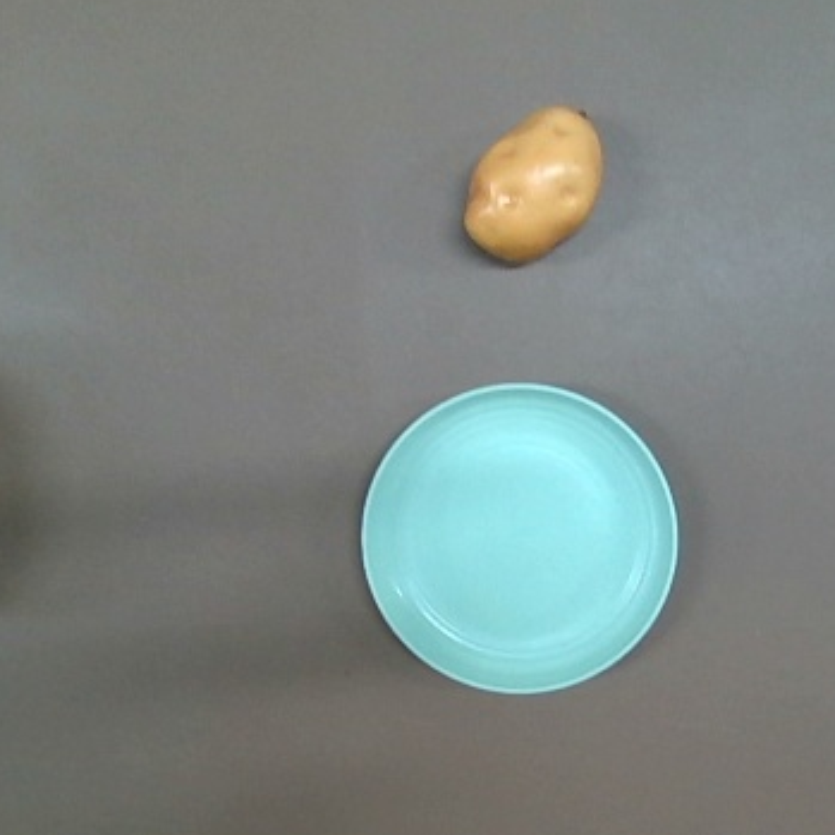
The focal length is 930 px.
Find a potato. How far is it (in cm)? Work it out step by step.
Pixel: (534, 185)
Edge pixels: (472, 236), (596, 139)
Size in the image = √((596 − 472)² + (236 − 139)²) = 157 px
Physical size ≈ 8.9 cm
Depth = focal length × physical size ÷ size in the image = 930 × 8.9 ÷ 157 = 52.7 cm
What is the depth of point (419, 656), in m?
0.59
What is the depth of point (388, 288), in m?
0.57
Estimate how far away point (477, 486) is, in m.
0.58
